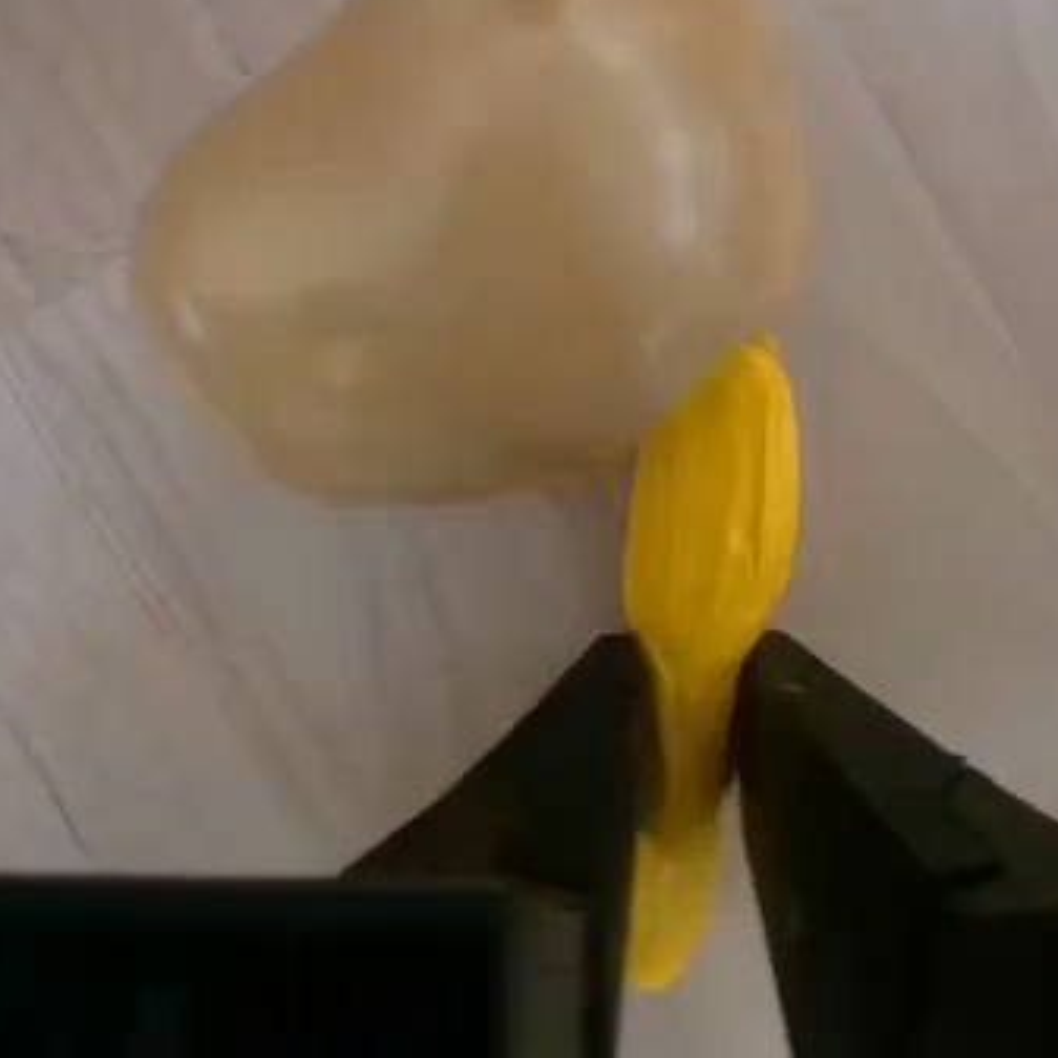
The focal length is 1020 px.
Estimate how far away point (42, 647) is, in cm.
10.2
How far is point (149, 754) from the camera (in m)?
0.10
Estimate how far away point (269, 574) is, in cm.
10.3
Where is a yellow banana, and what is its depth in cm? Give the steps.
Position in the image: (706, 540)
Opposite edges: (681, 971), (724, 362)
Span in pixels = √((724 − 681)² + (971 − 362)²) = 611 px
Real span ≈ 6.1 cm
Depth = focal length × real span / span in pixels = 1020 × 6.1 / 611 = 10.2 cm
